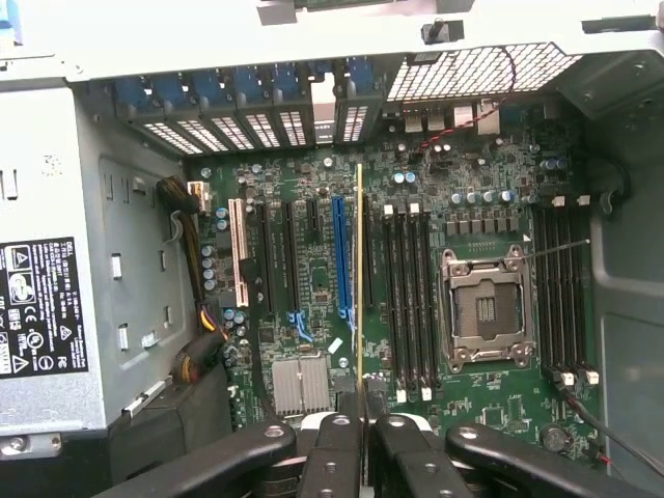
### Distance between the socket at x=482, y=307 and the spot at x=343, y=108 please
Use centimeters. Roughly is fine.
20 centimeters

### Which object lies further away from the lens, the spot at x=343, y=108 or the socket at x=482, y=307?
The socket at x=482, y=307

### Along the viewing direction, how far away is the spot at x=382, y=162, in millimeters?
334 millimeters

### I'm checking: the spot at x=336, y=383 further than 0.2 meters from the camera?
Yep

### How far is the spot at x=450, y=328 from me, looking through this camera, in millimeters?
335 millimeters

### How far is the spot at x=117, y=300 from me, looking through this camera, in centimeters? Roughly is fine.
21 centimeters

